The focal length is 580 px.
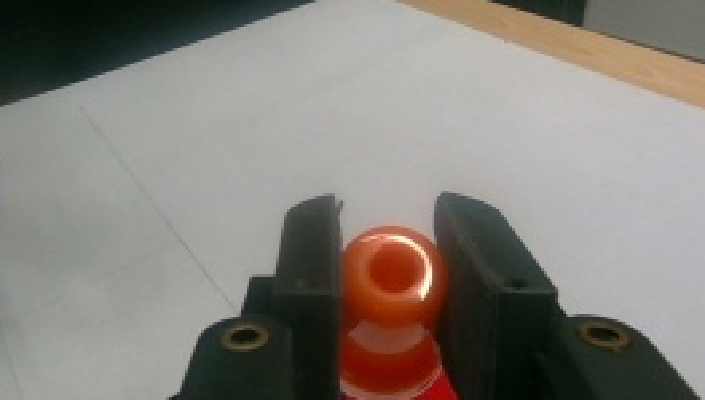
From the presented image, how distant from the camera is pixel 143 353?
24.4cm

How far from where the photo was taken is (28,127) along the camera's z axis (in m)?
0.413

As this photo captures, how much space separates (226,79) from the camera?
17.51 inches

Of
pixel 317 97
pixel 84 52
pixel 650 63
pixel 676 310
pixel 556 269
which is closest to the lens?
pixel 676 310

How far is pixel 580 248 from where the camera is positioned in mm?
271

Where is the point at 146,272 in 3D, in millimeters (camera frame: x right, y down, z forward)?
(-101, 36, 283)

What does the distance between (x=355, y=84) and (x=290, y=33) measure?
0.380 feet

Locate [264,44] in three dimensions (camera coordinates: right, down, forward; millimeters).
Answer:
(-74, -130, 489)

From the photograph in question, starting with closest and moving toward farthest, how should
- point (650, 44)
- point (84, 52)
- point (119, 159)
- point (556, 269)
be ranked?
point (556, 269)
point (119, 159)
point (84, 52)
point (650, 44)

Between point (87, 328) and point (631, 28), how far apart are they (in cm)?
166.8

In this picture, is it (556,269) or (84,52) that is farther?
(84,52)

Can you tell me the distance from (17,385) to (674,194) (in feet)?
1.038

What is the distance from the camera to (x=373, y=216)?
0.302 metres

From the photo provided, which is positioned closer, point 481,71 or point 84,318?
point 84,318

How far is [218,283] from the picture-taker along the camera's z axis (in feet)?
0.896

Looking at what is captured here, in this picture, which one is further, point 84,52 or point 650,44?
point 650,44

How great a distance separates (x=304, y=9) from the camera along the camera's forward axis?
1.786 feet

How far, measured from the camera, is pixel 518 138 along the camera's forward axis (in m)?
0.348

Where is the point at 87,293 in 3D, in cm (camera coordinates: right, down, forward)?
(-12.7, 4.5, 27.5)

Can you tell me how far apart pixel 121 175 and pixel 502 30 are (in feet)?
1.113

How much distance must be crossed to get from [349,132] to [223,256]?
12.5cm

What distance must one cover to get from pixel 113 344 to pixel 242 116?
19.4cm

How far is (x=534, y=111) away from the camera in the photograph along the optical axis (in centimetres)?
37.0
